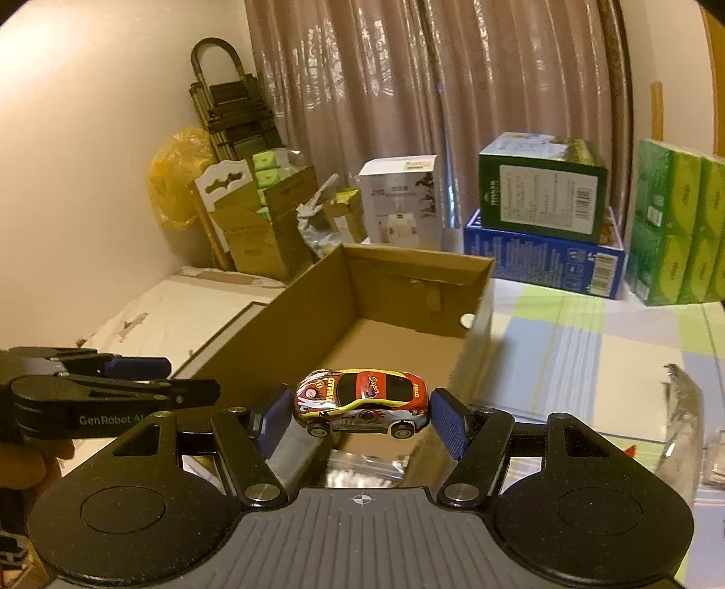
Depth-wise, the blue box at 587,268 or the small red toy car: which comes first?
The small red toy car.
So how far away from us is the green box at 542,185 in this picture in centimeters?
About 42.9 centimetres.
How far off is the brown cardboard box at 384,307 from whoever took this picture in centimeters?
About 50.0 centimetres.
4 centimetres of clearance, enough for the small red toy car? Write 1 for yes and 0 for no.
1
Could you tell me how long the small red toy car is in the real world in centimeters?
About 5.2 centimetres.
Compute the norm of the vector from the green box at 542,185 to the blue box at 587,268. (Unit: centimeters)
About 15.6 centimetres.
